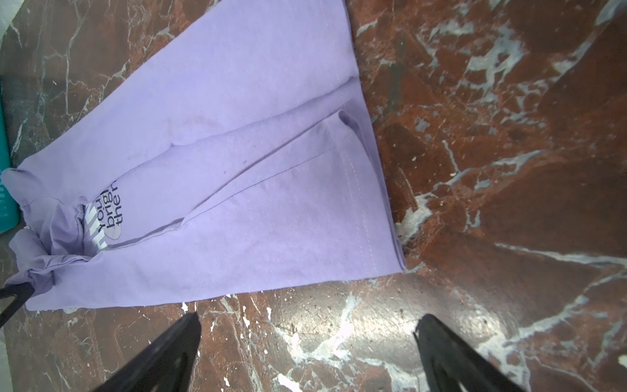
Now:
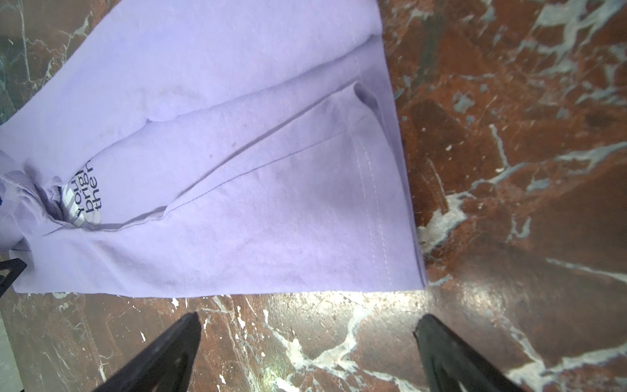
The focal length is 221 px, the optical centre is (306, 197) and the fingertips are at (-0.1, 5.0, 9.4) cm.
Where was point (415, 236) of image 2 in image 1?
[392, 228]
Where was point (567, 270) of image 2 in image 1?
[511, 252]
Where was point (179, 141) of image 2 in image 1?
[198, 160]
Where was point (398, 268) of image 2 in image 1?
[380, 254]
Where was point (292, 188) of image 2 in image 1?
[292, 195]
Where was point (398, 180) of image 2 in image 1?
[377, 183]
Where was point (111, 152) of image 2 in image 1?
[136, 172]
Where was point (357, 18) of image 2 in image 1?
[340, 65]
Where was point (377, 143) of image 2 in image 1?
[359, 155]
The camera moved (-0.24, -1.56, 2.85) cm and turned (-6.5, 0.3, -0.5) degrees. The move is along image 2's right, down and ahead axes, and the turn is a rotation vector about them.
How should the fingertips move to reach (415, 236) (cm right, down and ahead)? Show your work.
In image 1: (392, 228)
Lens distortion: small
Corrected for the turn = (392, 228) rotated by (6.5, -0.3, 0.5) degrees = (390, 203)
Parallax in y = 203 - 236 = -33 px
Pixels from centre = 203 - 197 = 6 px
Depth = (focal length * move down - pixels from centre * move ahead) / parallax = (221 * (-1.56) - 6 * 2.85) / (-33) = (-344.76 - 17.1) / (-33) = -361.86 / (-33) = 11.0 cm
Right of the camera = (x - centre x) * depth / focal length = (415 - 306) * 11.0 / 221 = 5.4 cm
Down from the camera = (y - centre y) * depth / focal length = (236 - 197) * 11.0 / 221 = 1.9 cm
From the fingertips = (right, down, depth) - fingertips = (5.4, 1.9, 11.0) - (-0.1, 5.0, 9.4) = (5.5, -3.1, 1.6) cm
Between the fingers? no
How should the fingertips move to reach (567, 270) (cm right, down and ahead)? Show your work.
In image 1: (511, 252)
Lens distortion: small
Corrected for the turn = (511, 252) rotated by (6.5, -0.3, 0.5) degrees = (504, 228)
Parallax in x = 504 - 567 = -63 px
Pixels from centre = 504 - 306 = 198 px
Depth = (focal length * move right - pixels from centre * move ahead) / parallax = (221 * (-0.24) - 198 * 2.85) / (-63) = (-53.04 - 564.3) / (-63) = -617.34 / (-63) = 9.8 cm
Right of the camera: about 11.6 cm
Down from the camera: about 3.0 cm
From the fingertips = (right, down, depth) - fingertips = (11.6, 3.0, 9.8) - (-0.1, 5.0, 9.4) = (11.7, -2.0, 0.4) cm
Between the fingers? no
